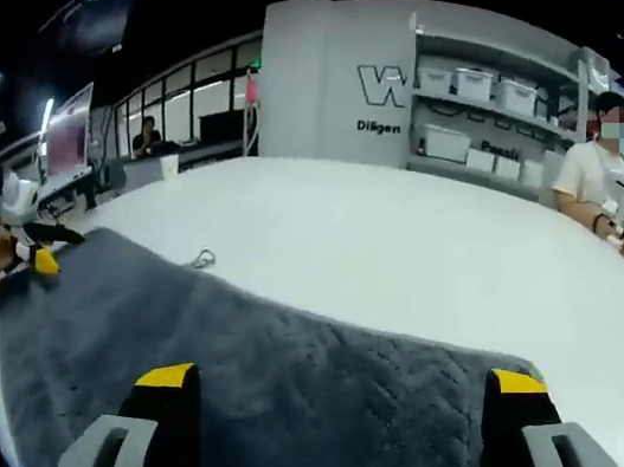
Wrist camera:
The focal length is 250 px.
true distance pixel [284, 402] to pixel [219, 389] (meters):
0.04
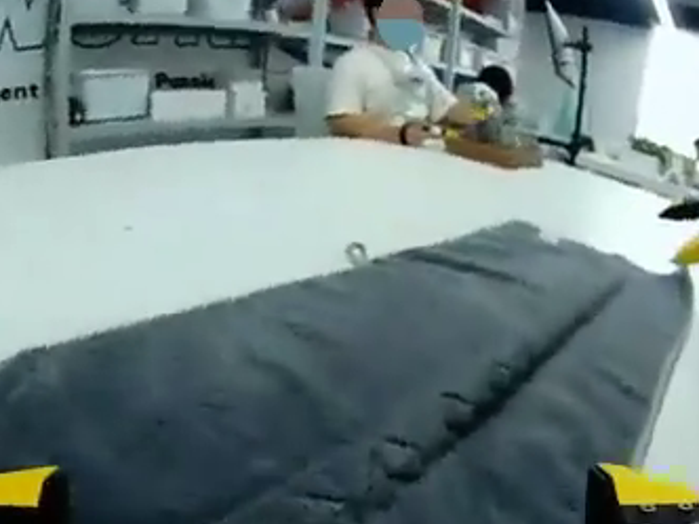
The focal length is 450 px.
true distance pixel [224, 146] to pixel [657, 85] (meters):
5.52
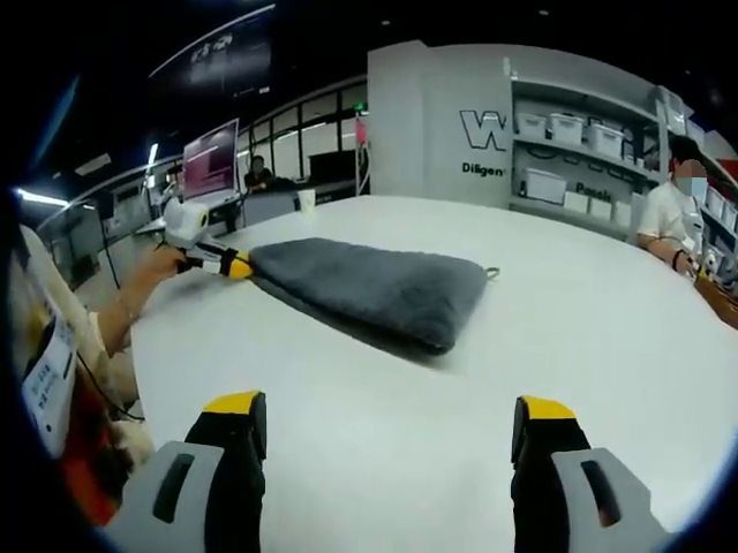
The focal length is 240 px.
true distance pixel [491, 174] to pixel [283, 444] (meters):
2.79
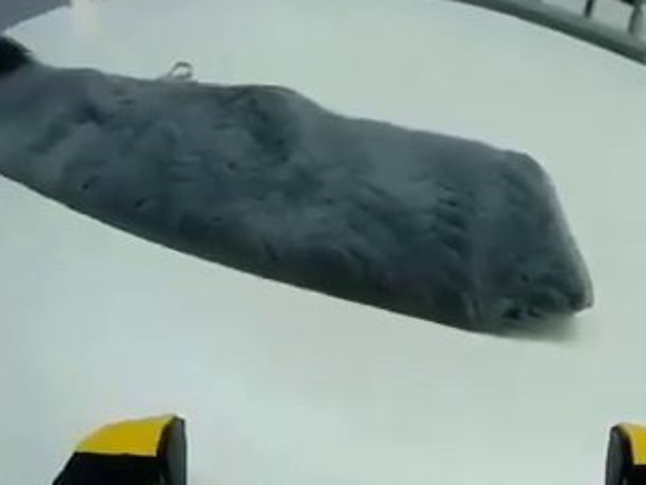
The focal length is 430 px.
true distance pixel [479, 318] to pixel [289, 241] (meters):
0.10
